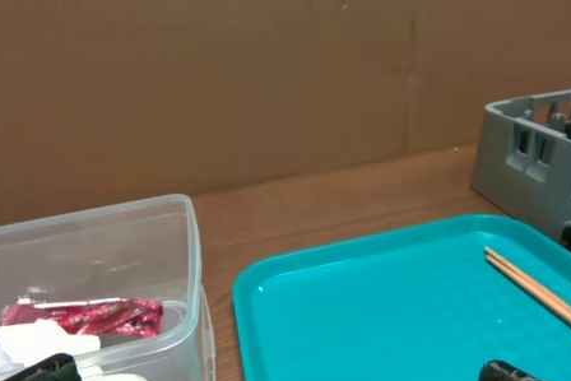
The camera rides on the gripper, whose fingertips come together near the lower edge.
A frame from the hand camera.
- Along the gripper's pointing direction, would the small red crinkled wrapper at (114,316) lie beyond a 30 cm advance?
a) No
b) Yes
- a)
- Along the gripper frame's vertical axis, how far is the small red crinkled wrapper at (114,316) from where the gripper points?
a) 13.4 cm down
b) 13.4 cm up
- a)
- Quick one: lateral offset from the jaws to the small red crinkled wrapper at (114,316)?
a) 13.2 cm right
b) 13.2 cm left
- b)
